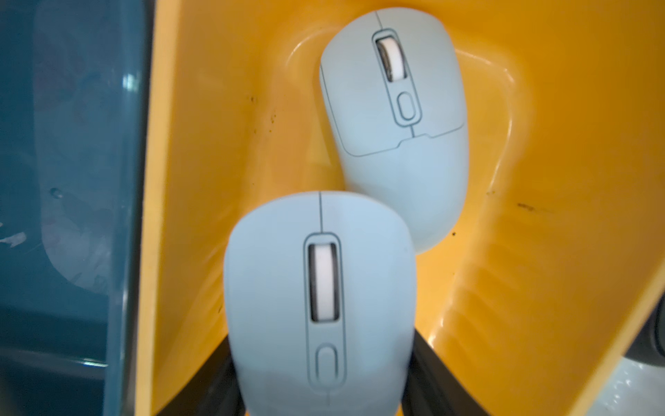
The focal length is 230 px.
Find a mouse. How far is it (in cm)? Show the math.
Position in the image: (319, 256)
Edges: (224, 303), (415, 303)
Span in the image = 415 − 224 = 191 px
Actual span ≈ 5.4 cm
Depth = focal length × actual span ÷ span in the image = 230 × 5.4 ÷ 191 = 6.5 cm
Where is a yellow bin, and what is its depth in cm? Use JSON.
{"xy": [541, 282], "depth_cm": 10.7}
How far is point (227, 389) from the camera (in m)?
0.07
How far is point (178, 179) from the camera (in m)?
0.07
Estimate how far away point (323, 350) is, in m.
0.06
